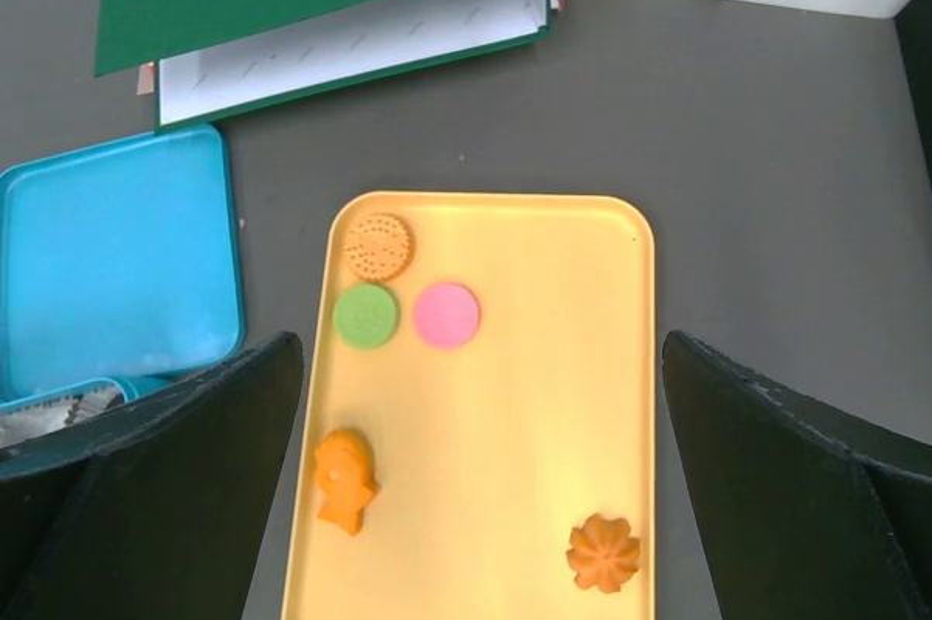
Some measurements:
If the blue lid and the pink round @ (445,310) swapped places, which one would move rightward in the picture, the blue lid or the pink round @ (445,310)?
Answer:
the blue lid
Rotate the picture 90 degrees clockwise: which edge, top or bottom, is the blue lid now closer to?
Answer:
top
